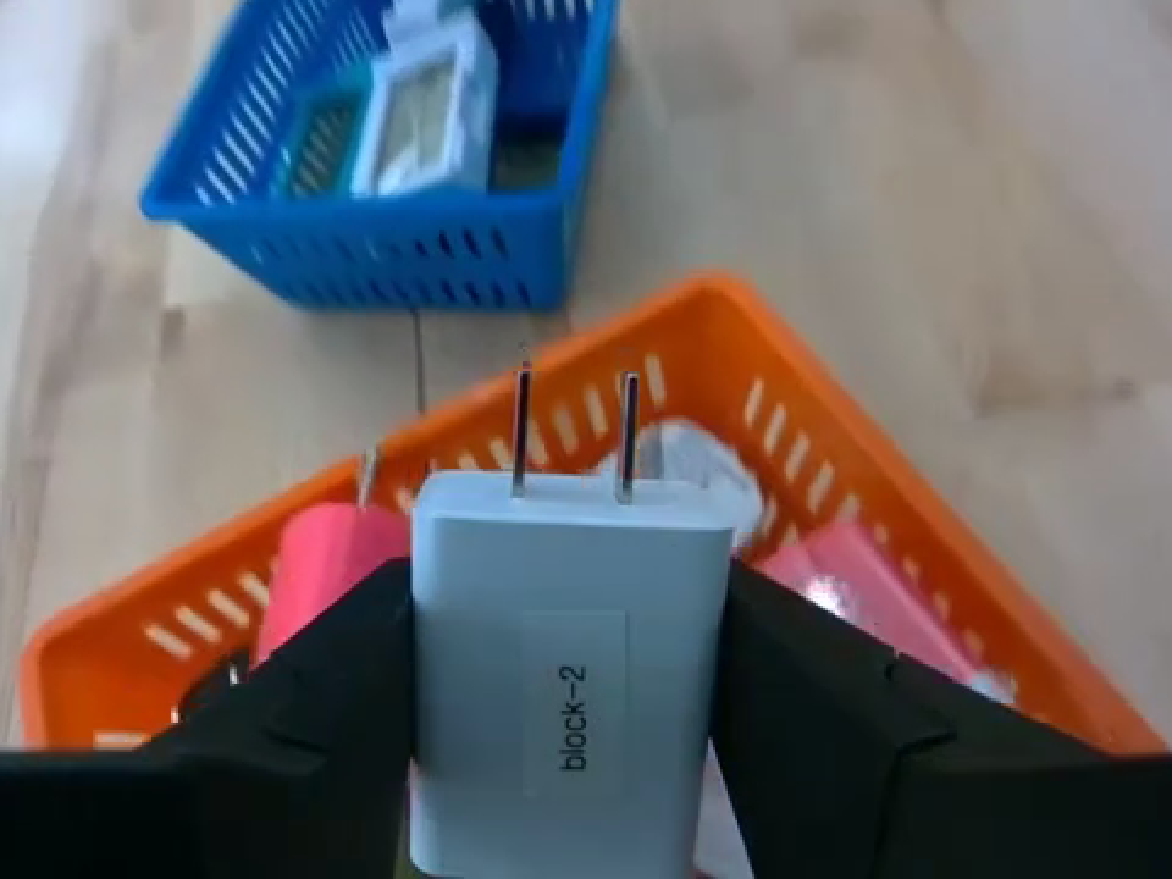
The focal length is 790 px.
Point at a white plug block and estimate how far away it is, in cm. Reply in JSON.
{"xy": [567, 577], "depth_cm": 8.3}
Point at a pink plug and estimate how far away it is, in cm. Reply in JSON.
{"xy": [345, 538], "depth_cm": 11.8}
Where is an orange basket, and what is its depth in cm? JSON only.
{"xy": [128, 645], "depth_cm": 15.0}
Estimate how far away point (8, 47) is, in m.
0.372
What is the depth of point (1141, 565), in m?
0.157
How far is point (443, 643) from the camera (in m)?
0.085
